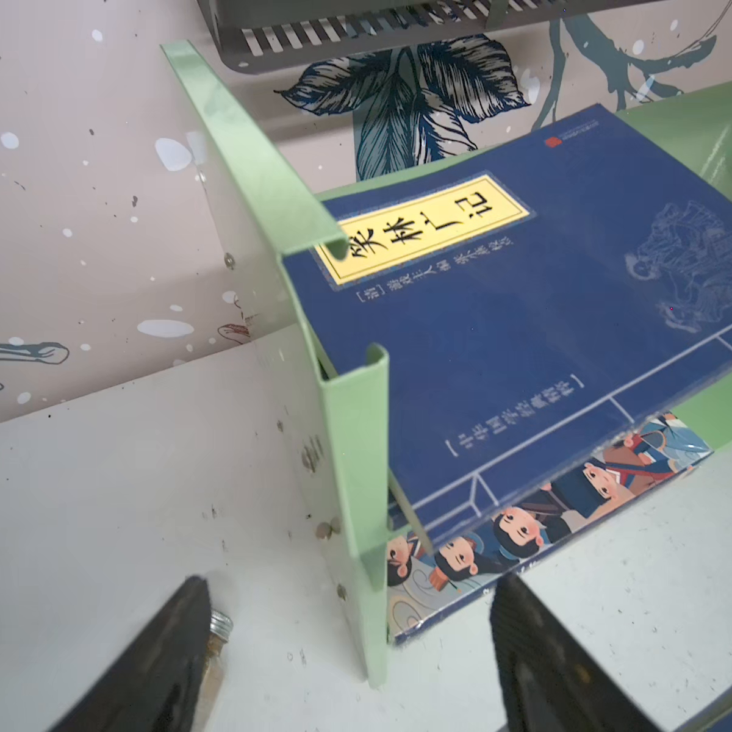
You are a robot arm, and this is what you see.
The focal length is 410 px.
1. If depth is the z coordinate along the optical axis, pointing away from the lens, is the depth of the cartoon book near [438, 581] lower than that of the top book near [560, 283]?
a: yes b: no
b
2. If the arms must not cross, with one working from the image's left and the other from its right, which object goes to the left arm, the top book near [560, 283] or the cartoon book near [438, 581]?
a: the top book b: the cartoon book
b
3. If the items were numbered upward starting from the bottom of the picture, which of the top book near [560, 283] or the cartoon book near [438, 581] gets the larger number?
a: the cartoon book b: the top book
b
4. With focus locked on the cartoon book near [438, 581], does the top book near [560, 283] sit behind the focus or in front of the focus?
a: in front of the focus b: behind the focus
a
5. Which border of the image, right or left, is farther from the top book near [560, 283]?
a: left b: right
a
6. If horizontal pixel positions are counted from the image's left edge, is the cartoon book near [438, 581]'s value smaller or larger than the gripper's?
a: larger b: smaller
a
